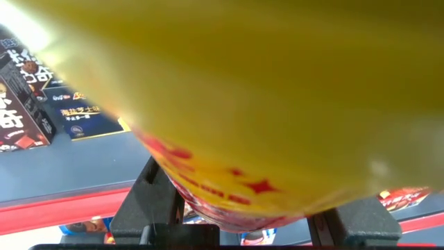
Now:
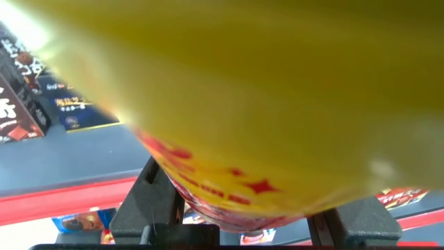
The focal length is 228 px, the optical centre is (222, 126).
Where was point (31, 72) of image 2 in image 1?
[36, 80]
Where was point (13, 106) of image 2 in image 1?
[20, 117]
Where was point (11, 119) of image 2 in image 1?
[18, 128]
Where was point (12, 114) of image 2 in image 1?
[20, 124]
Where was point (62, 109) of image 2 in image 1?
[68, 118]
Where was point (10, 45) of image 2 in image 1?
[16, 55]
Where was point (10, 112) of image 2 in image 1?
[18, 122]
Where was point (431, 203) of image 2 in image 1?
[429, 207]
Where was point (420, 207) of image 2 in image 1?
[419, 211]
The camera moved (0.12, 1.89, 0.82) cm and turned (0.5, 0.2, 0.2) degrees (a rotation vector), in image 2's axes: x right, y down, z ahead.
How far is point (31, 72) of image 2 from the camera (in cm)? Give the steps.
Same point in image 1: (36, 80)
Lens distortion: small
Without the rotation = (36, 80) rotated by (-0.5, -0.2, -0.2) degrees = (35, 83)
Parallax in y = 83 − 72 = 11 px
Pixels from centre = 83 − 126 = -43 px
Depth = (focal length × move down − pixels from centre × move ahead) ÷ parallax = (228 × 1.89 − (-43) × 0.82) ÷ 11 = (430.92 − (-35.26)) ÷ 11 = 466.18 ÷ 11 = 42.4 cm
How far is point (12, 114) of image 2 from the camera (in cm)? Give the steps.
Same point in image 1: (20, 124)
Lens distortion: small
Without the rotation = (20, 124) rotated by (-0.5, -0.2, -0.2) degrees = (19, 127)
Parallax in y = 127 − 114 = 13 px
Pixels from centre = 127 − 126 = 1 px
Depth = (focal length × move down − pixels from centre × move ahead) ÷ parallax = (228 × 1.89 − 1 × 0.82) ÷ 13 = (430.92 − 0.82) ÷ 13 = 430.1 ÷ 13 = 33.1 cm
